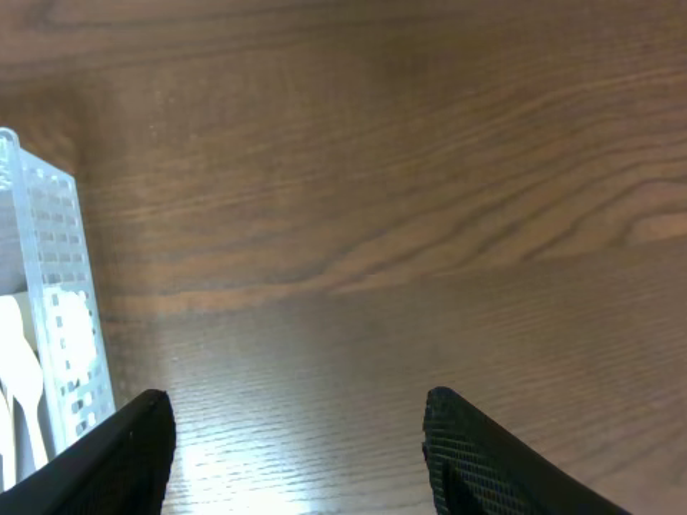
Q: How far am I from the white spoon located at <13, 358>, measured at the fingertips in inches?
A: 12.5
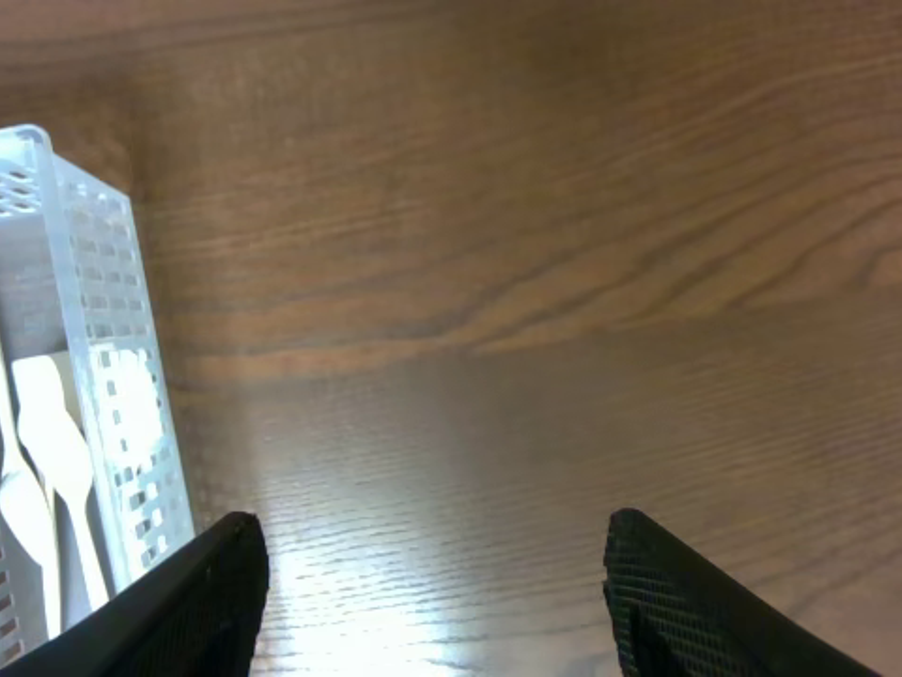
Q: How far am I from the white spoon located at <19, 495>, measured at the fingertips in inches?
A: 13.1
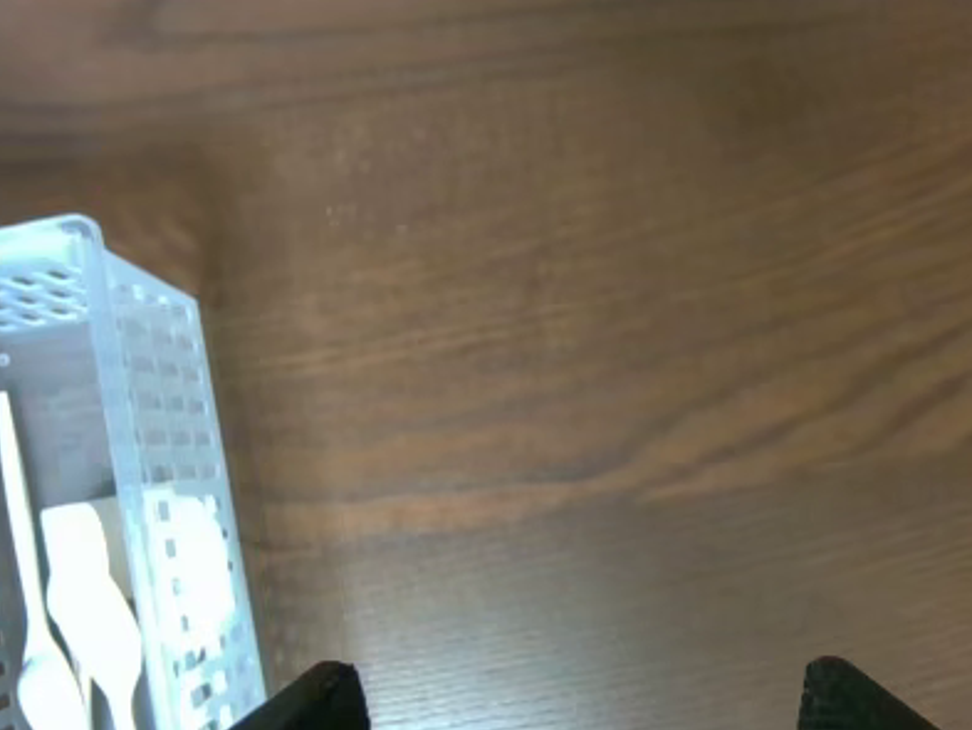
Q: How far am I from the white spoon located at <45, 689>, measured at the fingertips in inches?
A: 13.3
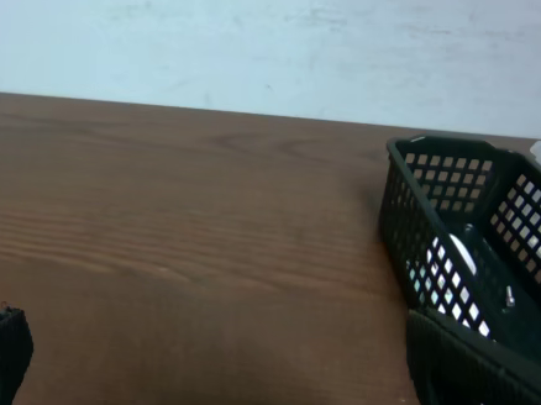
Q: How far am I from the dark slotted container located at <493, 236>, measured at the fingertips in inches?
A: 15.4
